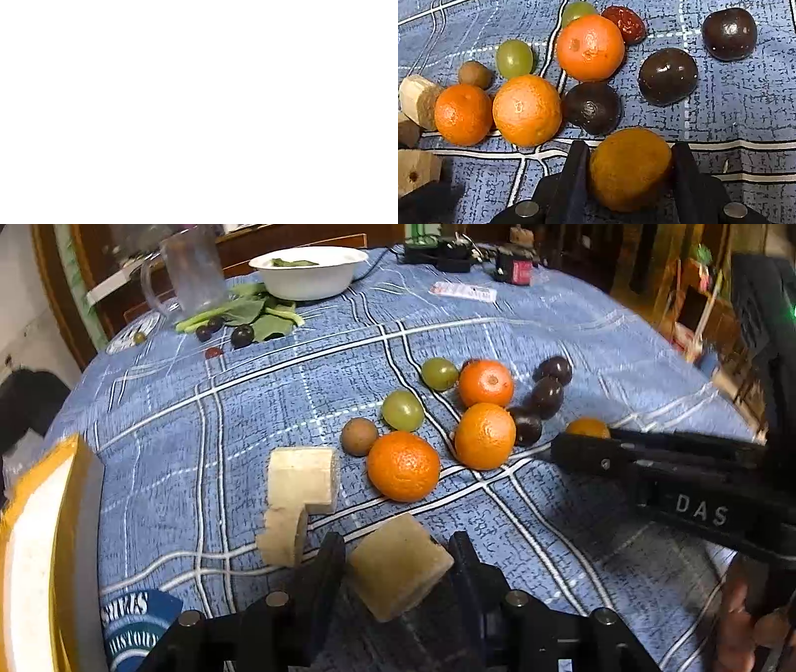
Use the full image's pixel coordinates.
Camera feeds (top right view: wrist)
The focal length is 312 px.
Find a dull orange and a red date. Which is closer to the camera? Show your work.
Dull orange: at (630, 169), depth ≈ 10.2 cm
Red date: at (630, 24), depth ≈ 17.1 cm
Comparison: 10.2 < 17.1
Answer: dull orange
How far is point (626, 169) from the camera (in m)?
0.102
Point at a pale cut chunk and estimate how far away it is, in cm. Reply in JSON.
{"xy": [410, 174], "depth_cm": 12.5}
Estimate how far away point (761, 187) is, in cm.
11.0
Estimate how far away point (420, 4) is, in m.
0.319
